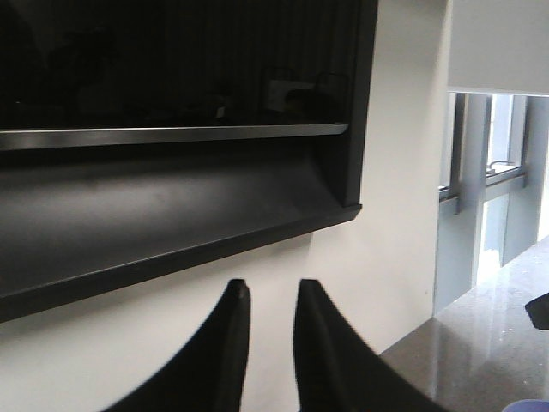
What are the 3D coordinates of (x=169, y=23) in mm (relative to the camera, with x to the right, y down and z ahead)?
(-93, -146, 377)

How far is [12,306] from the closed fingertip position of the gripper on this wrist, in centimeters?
25.7

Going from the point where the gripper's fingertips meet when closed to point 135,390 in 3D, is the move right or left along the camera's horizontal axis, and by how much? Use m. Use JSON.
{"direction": "left", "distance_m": 0.021}

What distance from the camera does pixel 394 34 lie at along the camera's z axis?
66.3cm

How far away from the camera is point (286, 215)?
0.48 meters

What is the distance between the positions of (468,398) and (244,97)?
58.1 cm

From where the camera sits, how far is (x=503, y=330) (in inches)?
34.06

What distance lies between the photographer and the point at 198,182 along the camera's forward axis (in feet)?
1.37

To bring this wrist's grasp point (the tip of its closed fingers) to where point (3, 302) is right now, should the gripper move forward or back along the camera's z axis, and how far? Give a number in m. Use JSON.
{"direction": "forward", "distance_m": 0.171}

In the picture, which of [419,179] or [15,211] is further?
[419,179]

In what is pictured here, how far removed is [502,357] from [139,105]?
76.6 centimetres

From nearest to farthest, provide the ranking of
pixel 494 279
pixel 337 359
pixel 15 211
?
pixel 337 359, pixel 15 211, pixel 494 279

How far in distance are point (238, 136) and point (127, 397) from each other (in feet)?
1.16

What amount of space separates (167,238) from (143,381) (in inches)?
7.07

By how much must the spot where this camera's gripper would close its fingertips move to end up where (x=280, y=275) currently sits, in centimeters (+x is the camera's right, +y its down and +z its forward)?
(0.8, 8.6, 46.0)

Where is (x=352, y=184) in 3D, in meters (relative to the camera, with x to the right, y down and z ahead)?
(0.098, -0.006, 0.538)

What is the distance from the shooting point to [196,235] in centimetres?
39.4

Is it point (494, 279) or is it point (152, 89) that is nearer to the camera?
point (152, 89)

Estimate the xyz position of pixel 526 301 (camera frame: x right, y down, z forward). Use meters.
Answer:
(0.582, 0.261, 0.990)

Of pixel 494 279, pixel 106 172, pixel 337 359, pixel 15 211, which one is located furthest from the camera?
pixel 494 279

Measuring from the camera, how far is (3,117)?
29.4 centimetres

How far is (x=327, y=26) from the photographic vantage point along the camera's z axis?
505 millimetres

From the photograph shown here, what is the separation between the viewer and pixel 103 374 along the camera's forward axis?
0.41m

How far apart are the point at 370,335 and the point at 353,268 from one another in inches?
5.90

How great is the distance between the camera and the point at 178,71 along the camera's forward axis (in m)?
0.39

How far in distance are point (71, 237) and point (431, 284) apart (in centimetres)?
77.5
